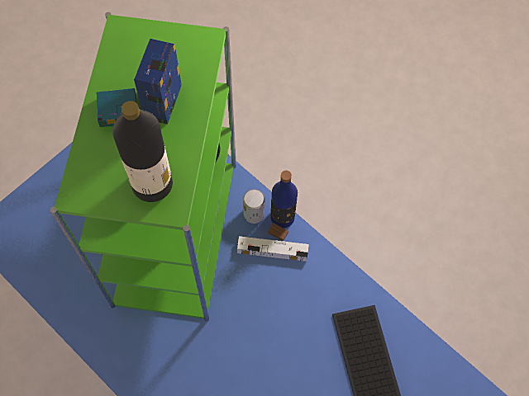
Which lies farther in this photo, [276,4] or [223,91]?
[276,4]

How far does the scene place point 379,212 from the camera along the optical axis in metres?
3.384

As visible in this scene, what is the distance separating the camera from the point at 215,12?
3.822 meters

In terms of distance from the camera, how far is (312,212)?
3.381 m

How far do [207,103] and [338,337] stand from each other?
0.873m

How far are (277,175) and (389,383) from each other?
1.478 meters

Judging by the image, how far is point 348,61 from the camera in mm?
3711

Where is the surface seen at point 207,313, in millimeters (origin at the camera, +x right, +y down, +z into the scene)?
(-162, 330, 2171)

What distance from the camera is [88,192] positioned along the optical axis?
160.7cm

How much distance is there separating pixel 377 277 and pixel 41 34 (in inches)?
79.86

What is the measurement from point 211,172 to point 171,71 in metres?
0.363

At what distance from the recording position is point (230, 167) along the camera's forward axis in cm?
242.6

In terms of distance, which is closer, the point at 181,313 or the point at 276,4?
the point at 181,313

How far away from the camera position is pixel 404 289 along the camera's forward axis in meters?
3.238

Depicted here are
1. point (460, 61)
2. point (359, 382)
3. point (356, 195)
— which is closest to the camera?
point (359, 382)

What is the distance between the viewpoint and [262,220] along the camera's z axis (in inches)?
93.28

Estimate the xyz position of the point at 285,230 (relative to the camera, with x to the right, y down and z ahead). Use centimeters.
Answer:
(6.5, 10.1, 233.7)
